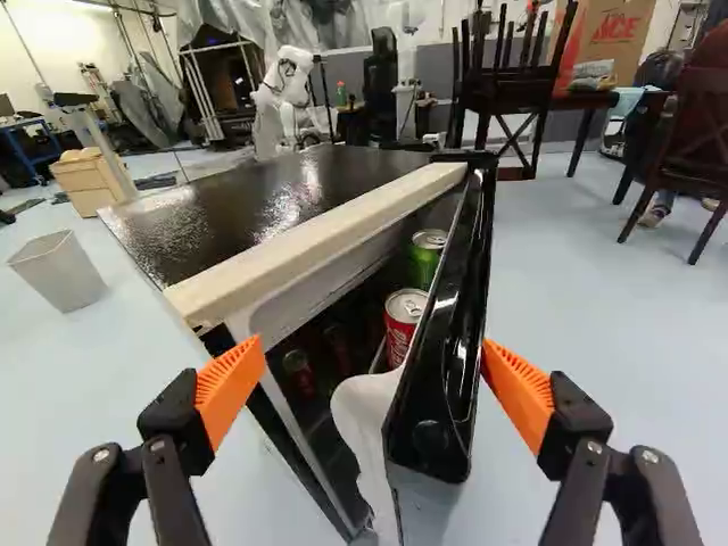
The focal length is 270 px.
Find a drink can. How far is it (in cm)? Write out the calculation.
Position in the image: (297, 369)
Edge pixels: (291, 351), (307, 397)
Span in the image = √((307 - 291)² + (397 - 351)²) = 49 px
True span ≈ 9.2 cm
Distance from the camera = focal length × true span / span in the image = 270 × 9.2 / 49 = 50.7 cm
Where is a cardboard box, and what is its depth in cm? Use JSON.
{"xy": [610, 29], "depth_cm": 170.8}
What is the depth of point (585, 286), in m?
1.375
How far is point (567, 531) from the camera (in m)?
0.077
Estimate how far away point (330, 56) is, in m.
2.807
